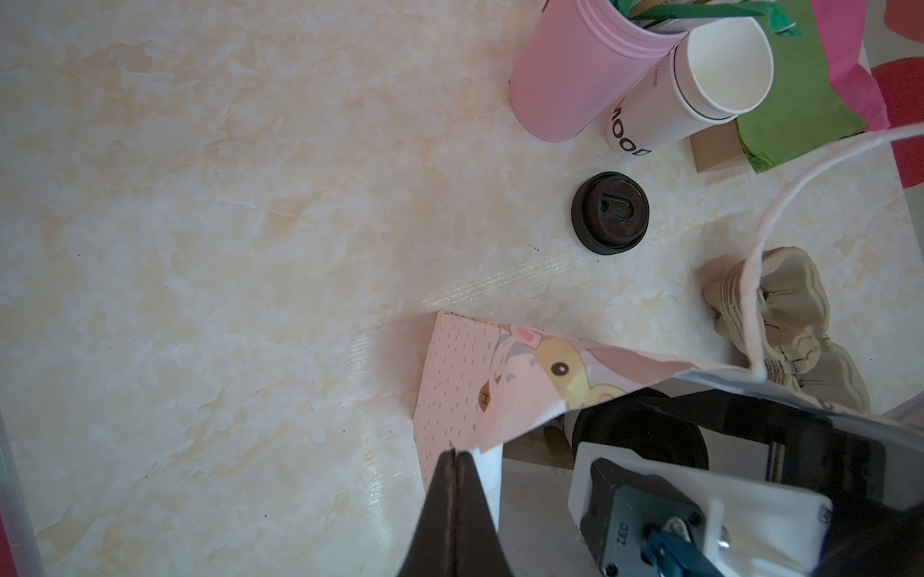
- Is the straight-line distance from the robot's fingertips to the white cup more than 90 cm?
a) Yes b) No
- b)
- Would the fingertips end up short of the black lid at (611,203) if the gripper moved forward exactly 39 cm?
a) Yes b) No
- b)
- Going sideways, which direction moves the gripper away from the black lid: right or left?
a) right b) left
- b)
- which way does the black lid move in the image to get to the white cup, up or down?
a) down b) up
- b)
